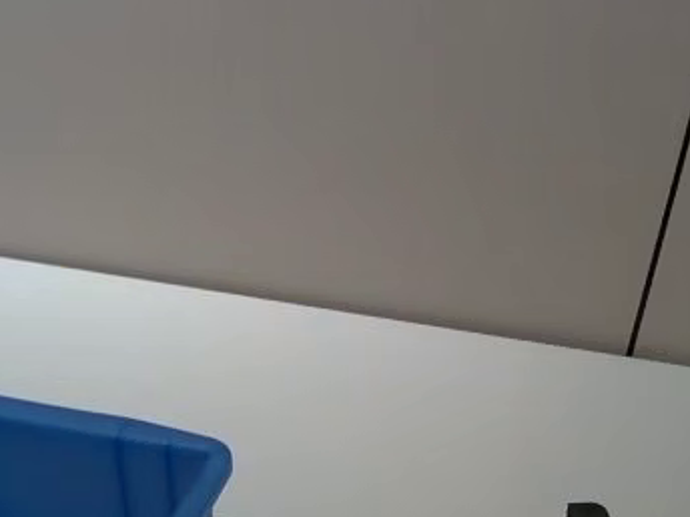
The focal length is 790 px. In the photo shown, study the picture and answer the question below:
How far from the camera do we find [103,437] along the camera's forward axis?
0.34 m

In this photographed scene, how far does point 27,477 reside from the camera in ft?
1.18

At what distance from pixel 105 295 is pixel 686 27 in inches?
16.78

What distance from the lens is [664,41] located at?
1.522 feet

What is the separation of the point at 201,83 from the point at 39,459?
28.6cm

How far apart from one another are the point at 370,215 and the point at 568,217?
0.443 ft

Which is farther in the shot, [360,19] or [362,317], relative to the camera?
[362,317]

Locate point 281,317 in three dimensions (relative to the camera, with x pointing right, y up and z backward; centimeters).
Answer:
(-4.5, -4.3, -57.1)

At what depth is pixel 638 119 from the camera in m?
0.48

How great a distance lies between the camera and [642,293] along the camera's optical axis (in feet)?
1.75

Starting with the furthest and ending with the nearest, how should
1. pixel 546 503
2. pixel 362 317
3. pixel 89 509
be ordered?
pixel 362 317 → pixel 546 503 → pixel 89 509

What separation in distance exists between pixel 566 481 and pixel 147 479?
229 millimetres

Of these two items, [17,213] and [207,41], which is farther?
[17,213]

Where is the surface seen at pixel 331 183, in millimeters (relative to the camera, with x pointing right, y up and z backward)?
(-8, 51, -554)

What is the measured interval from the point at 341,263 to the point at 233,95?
0.452ft

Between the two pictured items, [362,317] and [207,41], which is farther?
[362,317]

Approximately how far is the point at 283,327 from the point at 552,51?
25.4 cm

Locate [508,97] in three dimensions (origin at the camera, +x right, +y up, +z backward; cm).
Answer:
(10.2, 10.0, -50.0)

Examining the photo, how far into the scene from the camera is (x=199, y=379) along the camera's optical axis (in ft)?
1.64

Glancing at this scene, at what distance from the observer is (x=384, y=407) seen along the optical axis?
483mm

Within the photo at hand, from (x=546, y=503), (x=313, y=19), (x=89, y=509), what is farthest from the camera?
(x=313, y=19)

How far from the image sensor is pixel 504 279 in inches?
21.70

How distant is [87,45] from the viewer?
1.822 ft
